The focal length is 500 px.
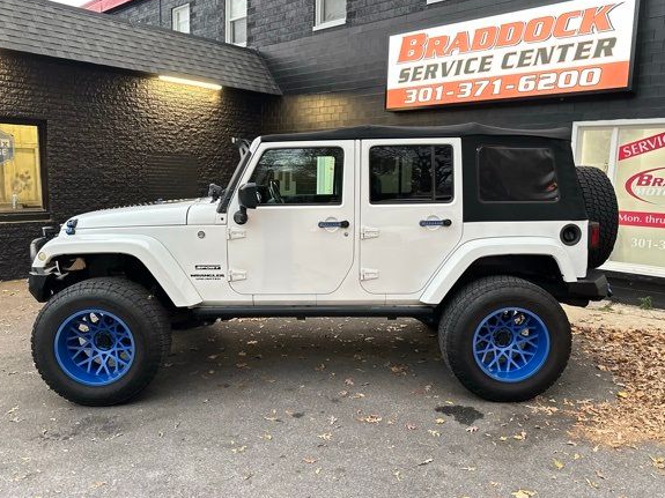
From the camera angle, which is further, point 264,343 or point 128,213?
point 264,343

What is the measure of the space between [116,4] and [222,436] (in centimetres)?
1576

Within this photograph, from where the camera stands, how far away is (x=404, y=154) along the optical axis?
3.94 meters

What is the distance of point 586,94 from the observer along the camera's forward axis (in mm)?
6641

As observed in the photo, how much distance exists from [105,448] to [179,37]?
8487 millimetres

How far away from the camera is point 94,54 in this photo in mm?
8133

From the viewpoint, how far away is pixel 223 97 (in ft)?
34.3

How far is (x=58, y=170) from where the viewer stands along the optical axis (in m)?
8.41

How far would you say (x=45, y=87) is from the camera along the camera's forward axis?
8098 mm

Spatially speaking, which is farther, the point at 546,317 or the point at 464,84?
the point at 464,84

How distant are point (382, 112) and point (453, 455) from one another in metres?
7.03

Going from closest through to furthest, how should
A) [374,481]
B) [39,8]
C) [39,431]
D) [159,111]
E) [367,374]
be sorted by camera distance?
[374,481], [39,431], [367,374], [39,8], [159,111]

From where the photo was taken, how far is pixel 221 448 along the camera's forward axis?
3262 millimetres

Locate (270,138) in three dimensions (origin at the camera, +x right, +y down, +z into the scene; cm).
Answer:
(-49, -88, 396)

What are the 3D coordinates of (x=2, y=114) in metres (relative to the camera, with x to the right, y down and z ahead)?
(-5.07, -2.06, 7.72)

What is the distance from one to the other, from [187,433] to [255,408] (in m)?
0.55

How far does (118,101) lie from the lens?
896 centimetres

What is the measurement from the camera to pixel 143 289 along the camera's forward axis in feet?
13.0

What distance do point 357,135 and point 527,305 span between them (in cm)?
183

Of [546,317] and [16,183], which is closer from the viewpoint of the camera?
[546,317]

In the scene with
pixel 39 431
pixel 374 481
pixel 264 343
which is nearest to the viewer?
pixel 374 481

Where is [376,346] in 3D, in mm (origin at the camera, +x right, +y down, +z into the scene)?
(457, 1009, 5228)

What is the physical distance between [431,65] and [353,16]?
2232 millimetres
